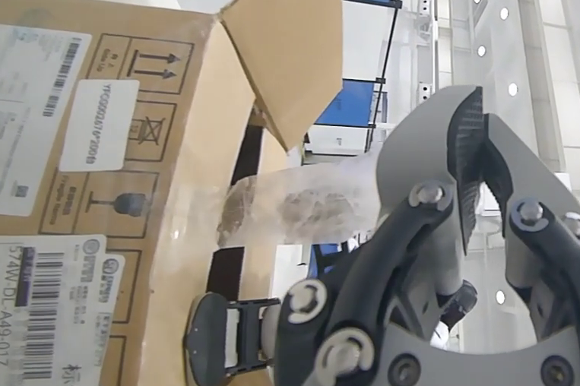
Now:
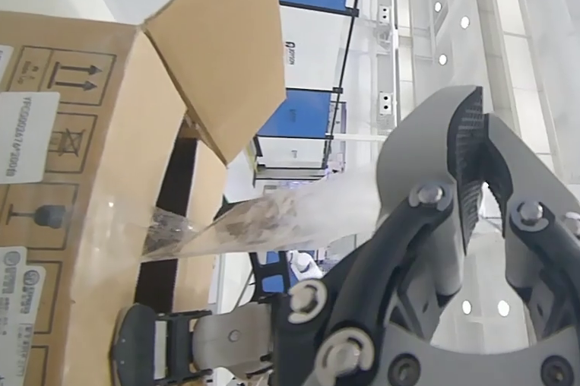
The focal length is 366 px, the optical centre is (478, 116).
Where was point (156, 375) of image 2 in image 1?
[227, 363]
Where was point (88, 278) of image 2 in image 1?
[166, 267]
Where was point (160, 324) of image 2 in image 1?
[231, 312]
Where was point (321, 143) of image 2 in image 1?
[363, 131]
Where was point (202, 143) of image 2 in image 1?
[267, 131]
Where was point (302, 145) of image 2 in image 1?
[346, 133]
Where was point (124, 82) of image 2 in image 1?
[201, 71]
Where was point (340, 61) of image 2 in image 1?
[383, 52]
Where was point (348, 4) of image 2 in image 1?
out of view
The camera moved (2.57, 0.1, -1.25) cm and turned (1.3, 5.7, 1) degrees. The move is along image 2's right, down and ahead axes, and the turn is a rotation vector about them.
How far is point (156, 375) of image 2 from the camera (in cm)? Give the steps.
Same point in image 1: (227, 363)
Lens distortion: too large to triangulate
Estimated depth ≈ 21.6 cm
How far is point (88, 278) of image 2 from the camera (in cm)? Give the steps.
Same point in image 1: (166, 267)
Lens distortion: too large to triangulate
Estimated depth ≈ 16.8 cm
